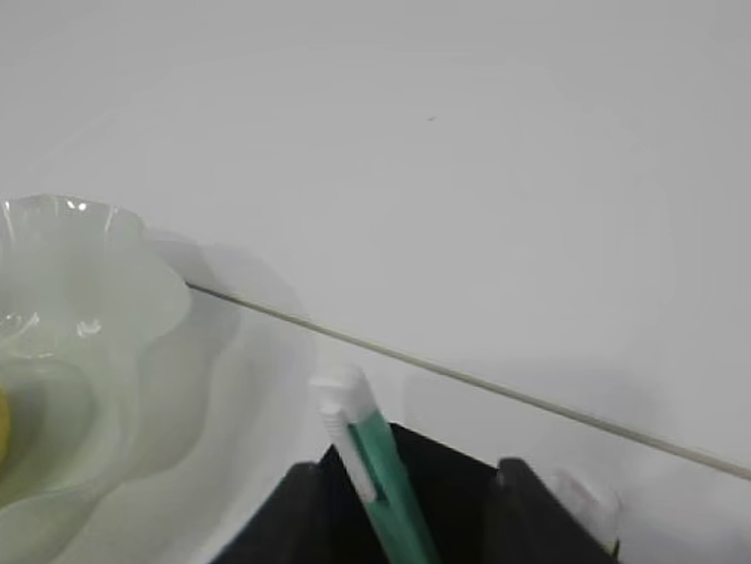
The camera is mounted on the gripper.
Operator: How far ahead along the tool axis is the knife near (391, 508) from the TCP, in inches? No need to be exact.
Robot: 2
